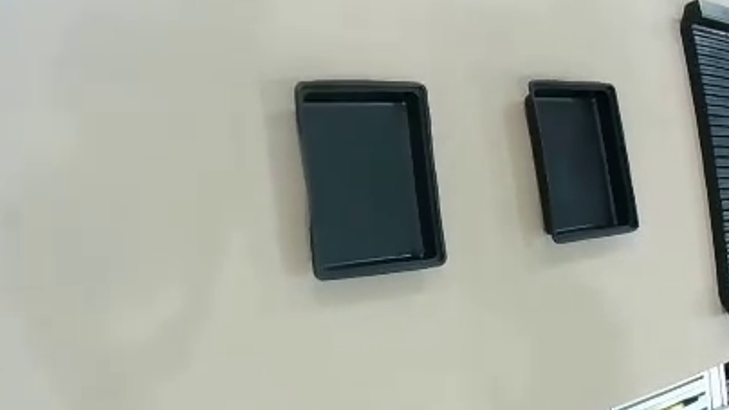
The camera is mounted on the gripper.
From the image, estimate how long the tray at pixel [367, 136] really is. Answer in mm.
I'd put the tray at pixel [367, 136] at 191 mm.
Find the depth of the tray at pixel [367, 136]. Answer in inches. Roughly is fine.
Looks like 25 in.
